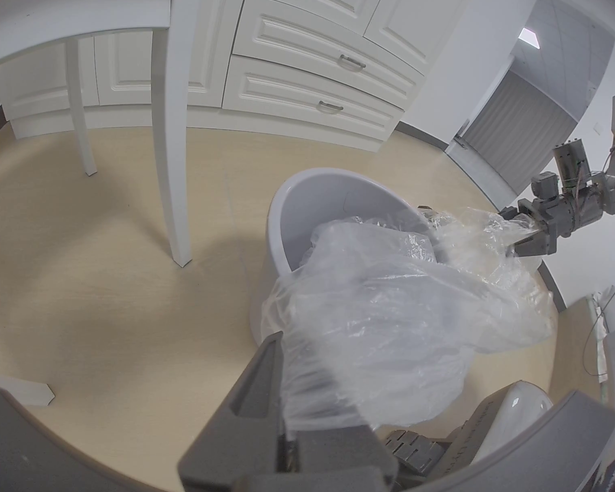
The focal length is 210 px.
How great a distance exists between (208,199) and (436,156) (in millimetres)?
2005

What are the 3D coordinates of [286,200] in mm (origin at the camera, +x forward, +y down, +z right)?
(186, -42, -19)

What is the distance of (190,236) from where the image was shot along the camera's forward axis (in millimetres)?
379

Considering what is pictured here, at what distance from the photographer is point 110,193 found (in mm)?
341

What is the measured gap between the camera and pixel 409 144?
148.2 centimetres

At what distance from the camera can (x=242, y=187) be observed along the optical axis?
511 mm

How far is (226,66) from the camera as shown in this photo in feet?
1.49

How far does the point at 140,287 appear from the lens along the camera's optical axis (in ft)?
0.93

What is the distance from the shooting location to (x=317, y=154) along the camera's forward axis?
764mm

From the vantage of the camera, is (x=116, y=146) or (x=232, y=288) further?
(x=116, y=146)

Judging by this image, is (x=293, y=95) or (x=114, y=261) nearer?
(x=114, y=261)

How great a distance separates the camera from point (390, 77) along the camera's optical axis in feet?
2.13

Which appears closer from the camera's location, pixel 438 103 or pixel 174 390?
pixel 174 390

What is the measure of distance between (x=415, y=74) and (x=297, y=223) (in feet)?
3.04

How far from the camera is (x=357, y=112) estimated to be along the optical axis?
2.503 ft

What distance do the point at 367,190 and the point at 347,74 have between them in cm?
62.2

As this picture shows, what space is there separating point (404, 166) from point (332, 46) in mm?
772

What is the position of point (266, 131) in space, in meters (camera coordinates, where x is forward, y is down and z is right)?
(0.713, -0.436, -0.148)

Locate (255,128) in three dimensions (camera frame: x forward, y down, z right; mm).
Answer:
(685, -436, -188)

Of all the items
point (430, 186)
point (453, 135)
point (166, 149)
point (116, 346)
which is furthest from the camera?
point (453, 135)

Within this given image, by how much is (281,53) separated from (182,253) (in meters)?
0.63

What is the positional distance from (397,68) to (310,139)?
0.47 metres

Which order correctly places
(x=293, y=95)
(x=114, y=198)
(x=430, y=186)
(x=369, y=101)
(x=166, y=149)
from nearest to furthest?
1. (x=166, y=149)
2. (x=114, y=198)
3. (x=293, y=95)
4. (x=369, y=101)
5. (x=430, y=186)
